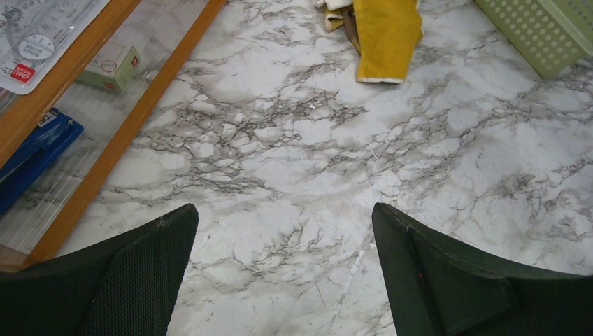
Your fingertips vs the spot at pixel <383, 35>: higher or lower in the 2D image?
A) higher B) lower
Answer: B
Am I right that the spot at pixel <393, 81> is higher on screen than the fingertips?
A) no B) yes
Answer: B
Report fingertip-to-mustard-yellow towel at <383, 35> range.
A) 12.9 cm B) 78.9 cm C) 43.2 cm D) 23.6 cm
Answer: C
